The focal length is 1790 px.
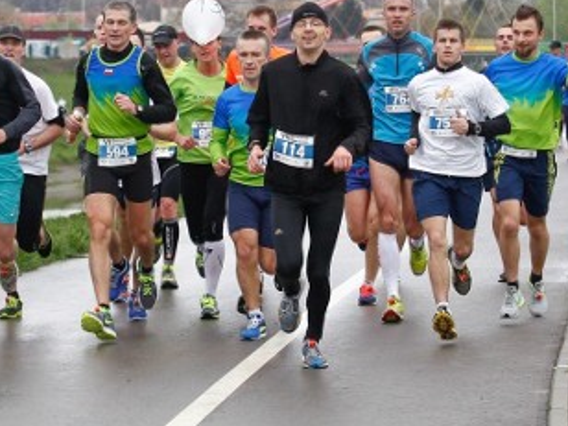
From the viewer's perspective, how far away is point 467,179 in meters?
11.8

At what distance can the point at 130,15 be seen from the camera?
11679 mm

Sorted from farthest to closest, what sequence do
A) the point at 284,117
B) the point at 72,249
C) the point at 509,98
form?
the point at 72,249
the point at 509,98
the point at 284,117

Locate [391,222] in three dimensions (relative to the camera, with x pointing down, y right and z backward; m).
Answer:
(0.06, 0.75, -12.42)

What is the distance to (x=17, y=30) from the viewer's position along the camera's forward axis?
1355cm

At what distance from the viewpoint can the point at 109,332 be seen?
37.7 ft

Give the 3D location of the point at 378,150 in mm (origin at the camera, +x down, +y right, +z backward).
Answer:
(-442, 670, -12589)

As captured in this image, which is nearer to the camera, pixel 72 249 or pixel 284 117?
pixel 284 117

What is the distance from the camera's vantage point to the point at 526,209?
1291 centimetres

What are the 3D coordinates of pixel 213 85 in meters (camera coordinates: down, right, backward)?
(-0.94, -0.52, -13.16)

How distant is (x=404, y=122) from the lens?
12.4m

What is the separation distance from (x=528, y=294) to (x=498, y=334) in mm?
1892

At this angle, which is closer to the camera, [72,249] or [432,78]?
[432,78]

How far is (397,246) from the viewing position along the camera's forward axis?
12.8 m

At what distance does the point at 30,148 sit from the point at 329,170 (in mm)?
2892

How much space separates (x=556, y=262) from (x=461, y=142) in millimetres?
4471

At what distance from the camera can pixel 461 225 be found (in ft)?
39.5

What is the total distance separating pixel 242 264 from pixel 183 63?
249 cm

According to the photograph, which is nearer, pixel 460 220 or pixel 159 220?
pixel 460 220

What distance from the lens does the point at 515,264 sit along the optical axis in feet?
41.9

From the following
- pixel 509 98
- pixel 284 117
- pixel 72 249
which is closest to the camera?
pixel 284 117

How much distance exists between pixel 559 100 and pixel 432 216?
158 cm

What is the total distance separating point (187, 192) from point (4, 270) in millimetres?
1421
